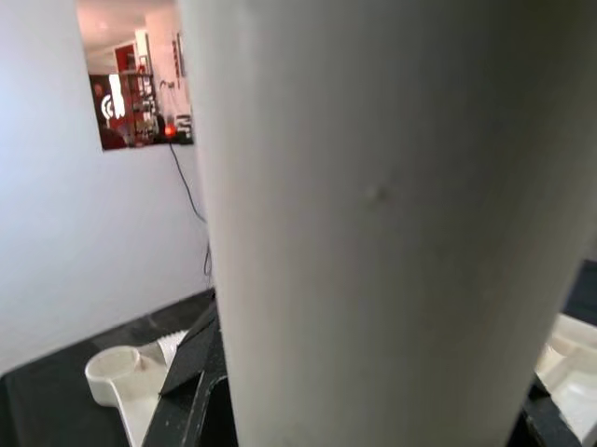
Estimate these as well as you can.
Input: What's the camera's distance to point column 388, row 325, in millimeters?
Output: 50 mm
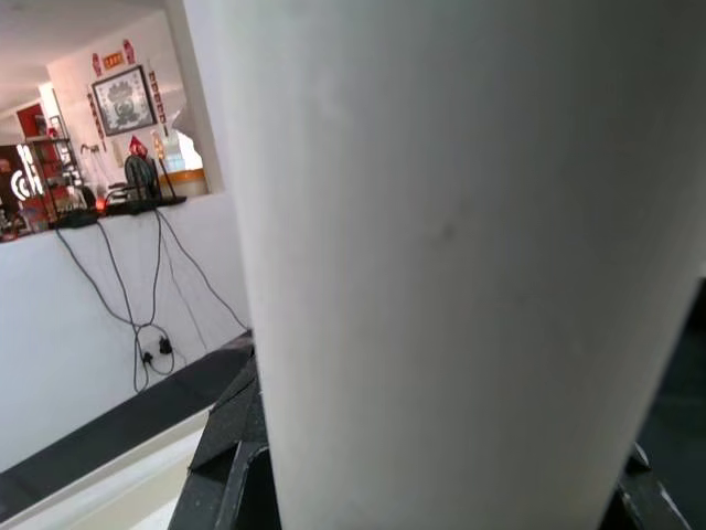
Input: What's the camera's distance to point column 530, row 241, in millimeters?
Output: 45 mm
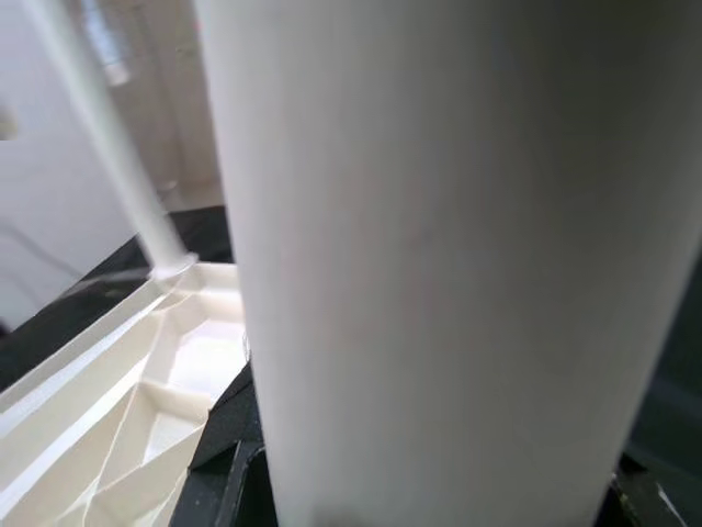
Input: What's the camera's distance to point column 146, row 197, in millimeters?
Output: 453 mm
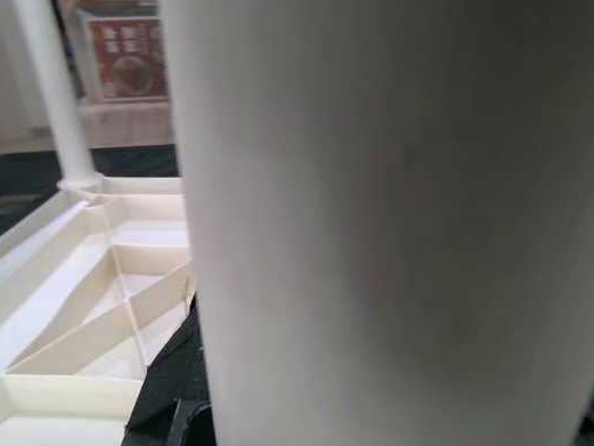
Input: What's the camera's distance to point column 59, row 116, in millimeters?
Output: 545 mm
